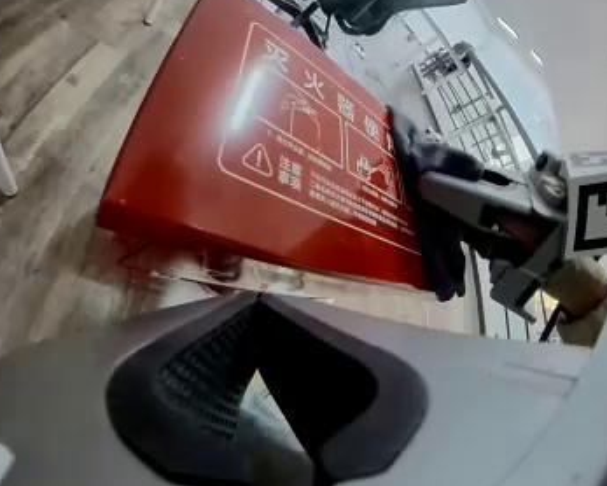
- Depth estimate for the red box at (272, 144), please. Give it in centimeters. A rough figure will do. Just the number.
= 14
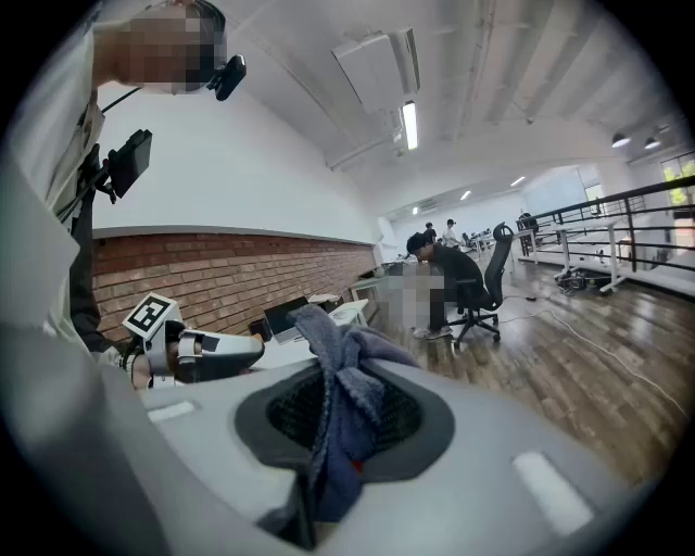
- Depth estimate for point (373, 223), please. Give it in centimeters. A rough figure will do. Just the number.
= 414
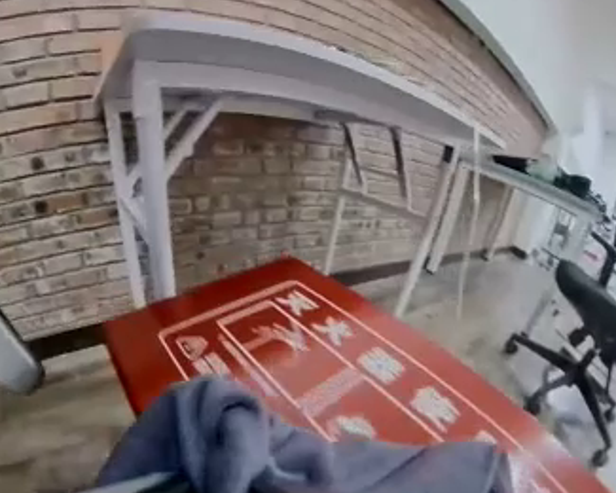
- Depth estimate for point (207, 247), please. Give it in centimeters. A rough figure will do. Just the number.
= 96
